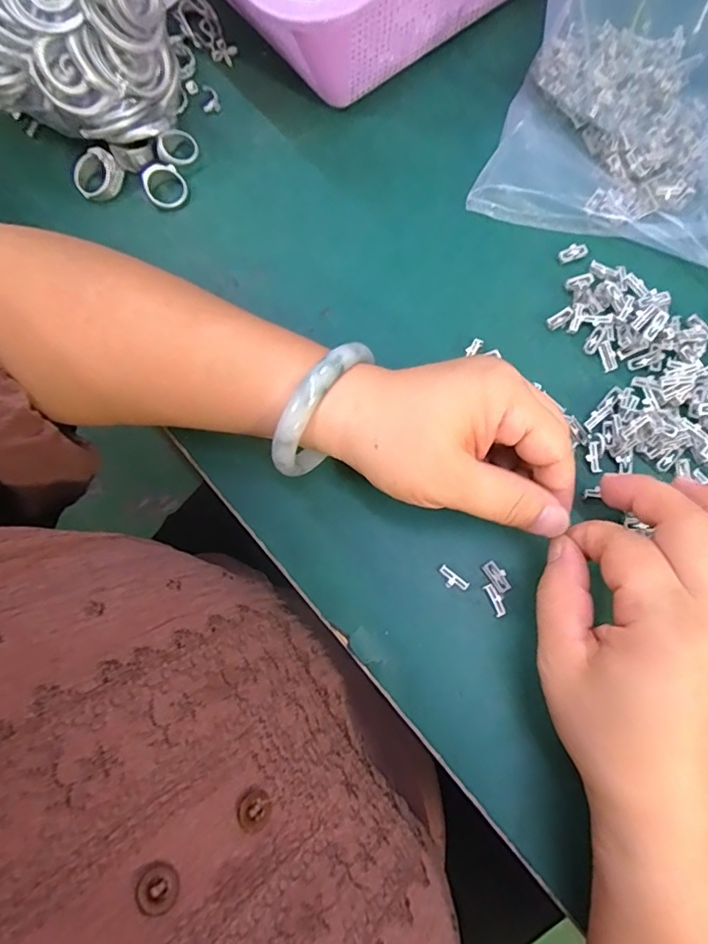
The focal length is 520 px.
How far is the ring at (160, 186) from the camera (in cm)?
30.8
